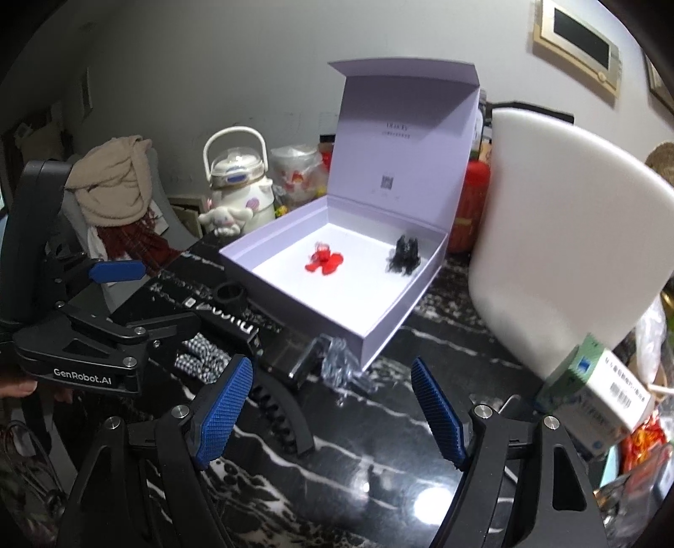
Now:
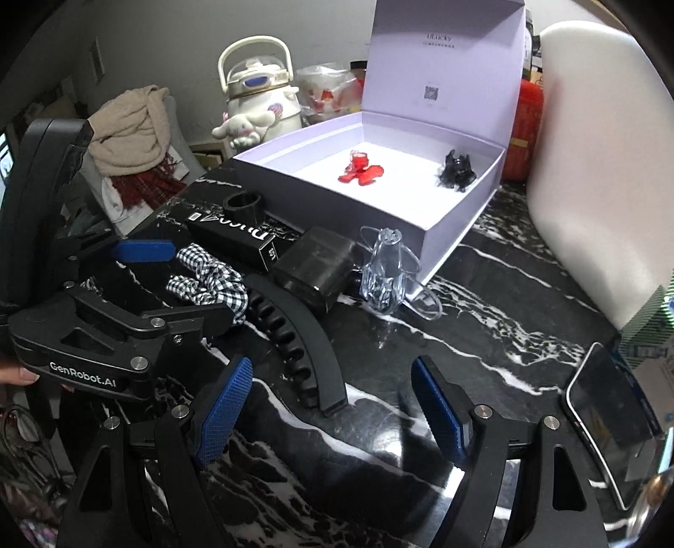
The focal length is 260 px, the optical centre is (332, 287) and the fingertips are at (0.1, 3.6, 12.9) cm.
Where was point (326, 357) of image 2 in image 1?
[299, 419]
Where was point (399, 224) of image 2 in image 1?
[346, 334]
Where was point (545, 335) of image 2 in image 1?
[466, 394]
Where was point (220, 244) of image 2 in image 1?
[215, 331]
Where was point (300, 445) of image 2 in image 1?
[286, 477]
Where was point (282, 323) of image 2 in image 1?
[268, 397]
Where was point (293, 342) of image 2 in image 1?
[277, 411]
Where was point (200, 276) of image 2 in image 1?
[205, 361]
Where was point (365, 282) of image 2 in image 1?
[324, 369]
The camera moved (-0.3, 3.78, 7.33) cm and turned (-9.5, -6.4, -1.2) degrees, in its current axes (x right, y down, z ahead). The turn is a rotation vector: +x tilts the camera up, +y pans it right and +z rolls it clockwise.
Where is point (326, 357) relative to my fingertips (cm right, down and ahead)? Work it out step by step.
In image 1: (299, 419)
Lens distortion: too large to triangulate
Estimated depth ≈ 13.5 cm
Right of the camera = (x - centre x) * depth / focal length = (326 - 332) * 13.5 / 260 = -0.3 cm
Down from the camera = (y - centre y) * depth / focal length = (357 - 287) * 13.5 / 260 = 3.6 cm
Offset = (right, down, depth) - fingertips = (-0.3, 3.6, 13.5) - (0.1, 3.6, 12.9) = (-0.4, 0.0, 0.6) cm
If I closed now, would that point be between the fingertips? maybe
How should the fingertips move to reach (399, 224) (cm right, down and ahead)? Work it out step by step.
In image 1: (346, 334)
Lens distortion: small
Corrected for the turn = (346, 334) rotated by (9.5, 6.4, 1.2) degrees = (374, 291)
Disparity in y = 291 - 224 = 67 px
Pixels from centre = 291 - 287 = 4 px
Depth = (focal length * move down - pixels from centre * move ahead) / disparity = (260 * 3.78 - 4 * 7.33) / 67 = (982.8 - 29.32) / 67 = 953.48 / 67 = 14.2 cm
Right of the camera ≈ 3.8 cm
Down from the camera ≈ -3.6 cm
Offset = (right, down, depth) - fingertips = (3.8, -3.6, 14.2) - (0.1, 3.6, 12.9) = (3.7, -7.2, 1.3) cm
If I closed now, would that point be between the fingertips? no
